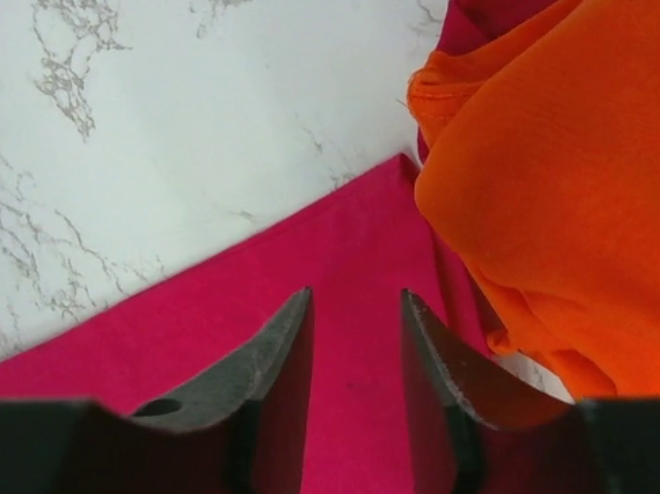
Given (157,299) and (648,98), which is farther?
(157,299)

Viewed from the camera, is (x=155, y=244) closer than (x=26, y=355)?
Yes

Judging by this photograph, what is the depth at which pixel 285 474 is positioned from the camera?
0.324ft

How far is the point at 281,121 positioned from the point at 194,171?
5.3 centimetres

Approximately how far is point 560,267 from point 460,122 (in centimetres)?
5.3

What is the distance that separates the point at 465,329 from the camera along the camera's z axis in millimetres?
217

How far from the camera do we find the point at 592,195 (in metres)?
0.145

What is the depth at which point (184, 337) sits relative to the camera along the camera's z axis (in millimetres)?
275

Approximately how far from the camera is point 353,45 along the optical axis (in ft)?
0.741

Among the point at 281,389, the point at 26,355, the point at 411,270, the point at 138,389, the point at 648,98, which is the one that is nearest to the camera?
the point at 281,389

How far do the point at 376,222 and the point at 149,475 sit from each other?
18.9 centimetres

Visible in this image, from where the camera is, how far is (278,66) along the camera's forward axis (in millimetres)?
241

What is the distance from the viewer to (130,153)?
0.279 metres

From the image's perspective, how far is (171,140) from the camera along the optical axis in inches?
10.56

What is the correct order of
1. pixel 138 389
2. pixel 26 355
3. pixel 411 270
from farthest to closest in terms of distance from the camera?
1. pixel 26 355
2. pixel 138 389
3. pixel 411 270

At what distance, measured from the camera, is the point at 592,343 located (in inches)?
6.51

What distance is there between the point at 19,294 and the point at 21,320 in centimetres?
1.6

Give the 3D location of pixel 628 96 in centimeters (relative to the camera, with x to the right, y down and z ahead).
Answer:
(7.9, -4.0, 13.5)

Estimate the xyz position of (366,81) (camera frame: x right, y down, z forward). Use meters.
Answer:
(0.016, -0.071, 0.226)

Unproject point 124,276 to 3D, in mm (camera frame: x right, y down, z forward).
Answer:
(-110, 16, 291)

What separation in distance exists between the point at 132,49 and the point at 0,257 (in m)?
0.154

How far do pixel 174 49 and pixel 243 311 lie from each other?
13.3 cm
